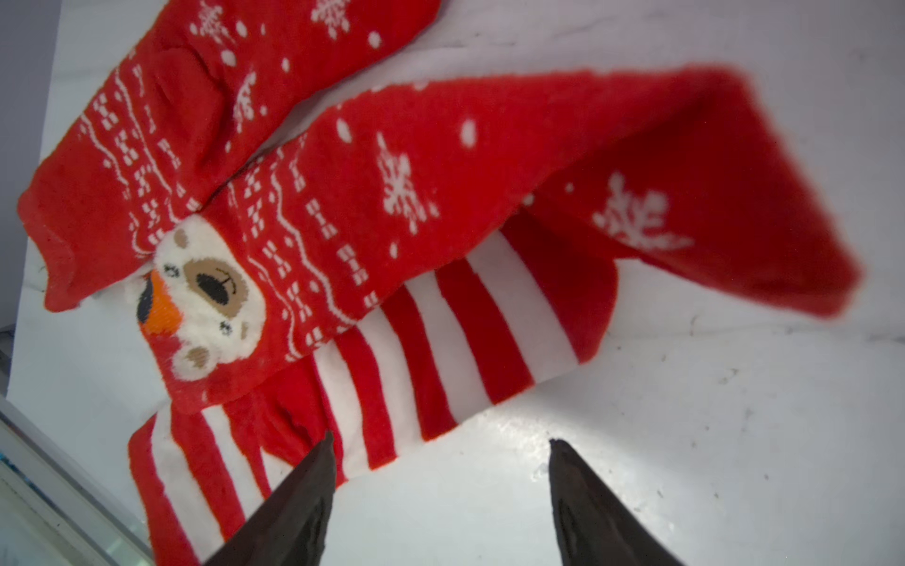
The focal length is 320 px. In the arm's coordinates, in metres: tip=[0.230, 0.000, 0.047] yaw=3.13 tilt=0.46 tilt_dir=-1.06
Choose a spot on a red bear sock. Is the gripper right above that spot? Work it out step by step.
Red bear sock: pixel (392, 196)
Spot straight below the gripper: (456, 430)
Gap right in the image ≈ -0.012 m
Gap up in the image ≈ 0.072 m
Image right, in the arm's axes = (cos(yaw), sin(yaw)) = (cos(3.13), sin(3.13)) = (-1.000, 0.012)
Image up, in the arm's axes = (-sin(yaw), cos(yaw)) = (-0.012, -1.000)
Move = gap right × image right + gap up × image up = -0.012 × (-1.000, 0.012) + 0.072 × (-0.012, -1.000) = (0.011, -0.072) m
Goal = tip + move = (0.230, 0.000) + (0.011, -0.072) = (0.241, -0.072) m
Length of the move = √(0.011² + (-0.072)²) = 0.073 m
Lined up (within 0.02 m)? 0.073 ≥ 0.02, so no
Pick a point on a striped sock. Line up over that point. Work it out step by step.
Striped sock: pixel (441, 343)
Spot straight below the gripper: (456, 430)
Gap right in the image ≈ -0.005 m
Gap up in the image ≈ 0.028 m
Image right, in the arm's axes = (cos(yaw), sin(yaw)) = (cos(3.13), sin(3.13)) = (-1.000, 0.012)
Image up, in the arm's axes = (-sin(yaw), cos(yaw)) = (-0.012, -1.000)
Move = gap right × image right + gap up × image up = -0.005 × (-1.000, 0.012) + 0.028 × (-0.012, -1.000) = (0.005, -0.028) m
Goal = tip + move = (0.230, 0.000) + (0.005, -0.028) = (0.235, -0.028) m
Length of the move = √(0.005² + (-0.028)²) = 0.028 m
Lined up before moving (within 0.02 m)? 0.028 ≥ 0.02, so no
